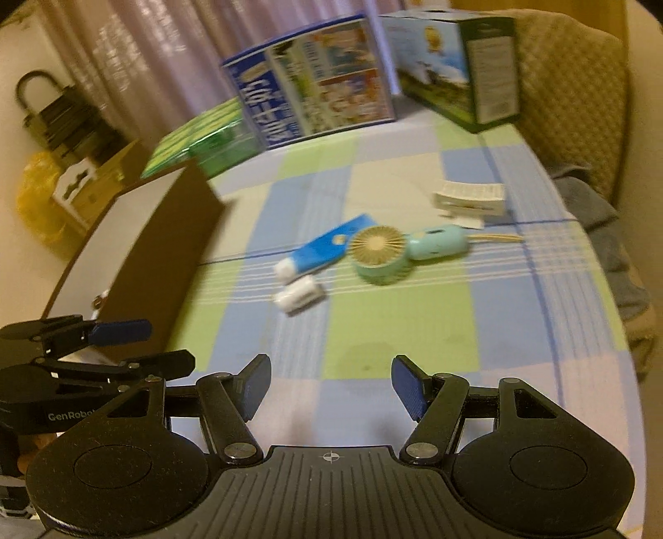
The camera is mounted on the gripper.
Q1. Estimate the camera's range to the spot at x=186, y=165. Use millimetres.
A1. 459 mm

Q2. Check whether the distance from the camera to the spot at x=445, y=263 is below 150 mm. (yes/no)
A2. no

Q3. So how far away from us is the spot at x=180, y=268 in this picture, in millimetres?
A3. 418 mm

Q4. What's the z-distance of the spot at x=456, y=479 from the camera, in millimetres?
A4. 47 mm

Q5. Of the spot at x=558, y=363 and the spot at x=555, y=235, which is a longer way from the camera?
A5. the spot at x=555, y=235

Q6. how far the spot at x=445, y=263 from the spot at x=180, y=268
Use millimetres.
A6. 360 mm

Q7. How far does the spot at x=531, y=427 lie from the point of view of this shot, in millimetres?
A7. 58 mm

